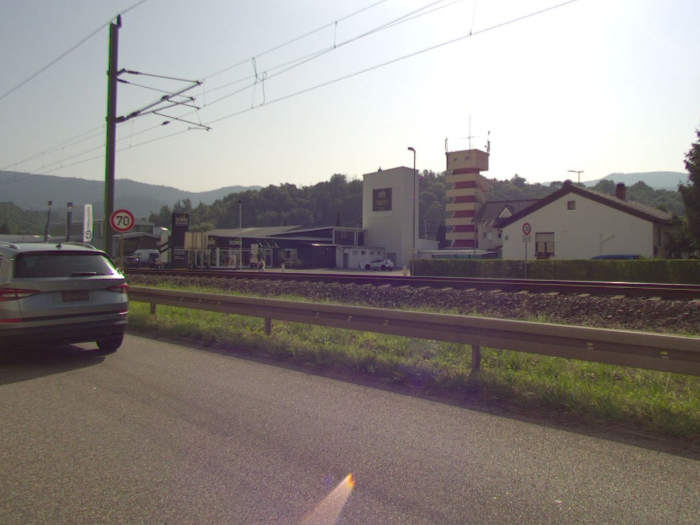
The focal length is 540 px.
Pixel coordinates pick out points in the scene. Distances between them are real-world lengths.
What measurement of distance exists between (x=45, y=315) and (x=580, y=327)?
742 cm

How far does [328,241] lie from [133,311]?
73.5m

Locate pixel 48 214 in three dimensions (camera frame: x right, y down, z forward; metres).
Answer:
(-40.92, -6.45, 77.79)

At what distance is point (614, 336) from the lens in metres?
7.86

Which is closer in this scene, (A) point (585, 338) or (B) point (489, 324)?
(A) point (585, 338)

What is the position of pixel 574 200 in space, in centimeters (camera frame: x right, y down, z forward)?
(1337, -361, 3126)

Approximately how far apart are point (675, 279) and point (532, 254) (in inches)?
472

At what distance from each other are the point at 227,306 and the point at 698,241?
2466 centimetres

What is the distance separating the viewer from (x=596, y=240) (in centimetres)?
3036

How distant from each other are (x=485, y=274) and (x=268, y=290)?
16.1 meters

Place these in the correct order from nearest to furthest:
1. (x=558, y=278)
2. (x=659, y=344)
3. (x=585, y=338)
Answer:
(x=659, y=344)
(x=585, y=338)
(x=558, y=278)

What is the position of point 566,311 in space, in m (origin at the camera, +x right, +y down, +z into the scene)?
(3.73, 0.83, 9.14)

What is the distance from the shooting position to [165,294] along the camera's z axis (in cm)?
677

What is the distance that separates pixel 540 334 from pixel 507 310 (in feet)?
5.94

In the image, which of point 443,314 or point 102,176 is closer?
point 443,314

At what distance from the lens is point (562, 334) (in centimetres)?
782

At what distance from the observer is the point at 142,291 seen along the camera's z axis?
21.4ft

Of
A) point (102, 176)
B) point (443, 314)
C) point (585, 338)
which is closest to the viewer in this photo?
point (585, 338)

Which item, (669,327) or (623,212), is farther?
(623,212)

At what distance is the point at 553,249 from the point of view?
3215 centimetres

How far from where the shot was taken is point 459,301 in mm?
10862

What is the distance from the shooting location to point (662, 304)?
8.78 metres

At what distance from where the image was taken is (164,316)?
22.1 feet
